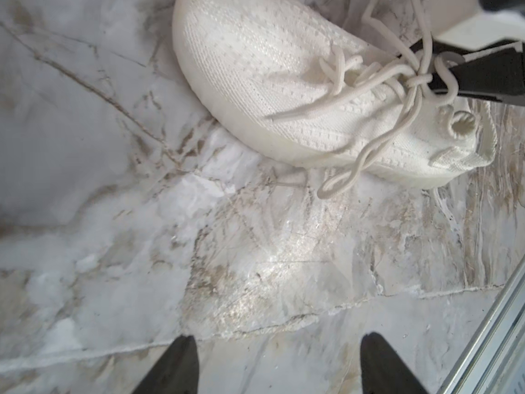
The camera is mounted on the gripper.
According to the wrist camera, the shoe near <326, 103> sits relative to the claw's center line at 4.1cm up.
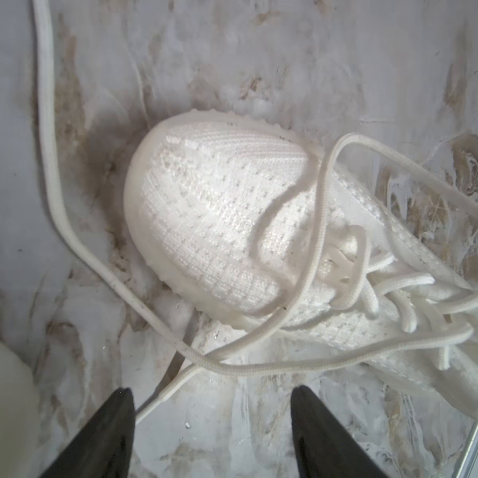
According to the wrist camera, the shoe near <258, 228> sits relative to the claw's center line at 4.6cm up.
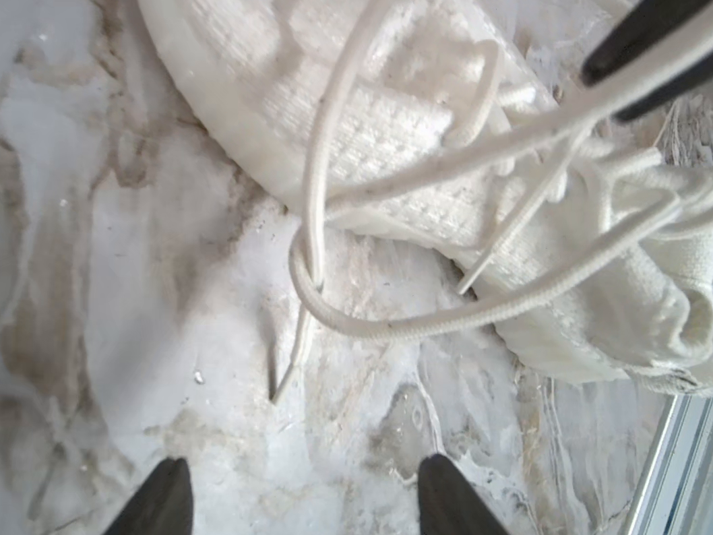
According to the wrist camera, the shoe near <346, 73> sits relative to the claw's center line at 6.9cm up.
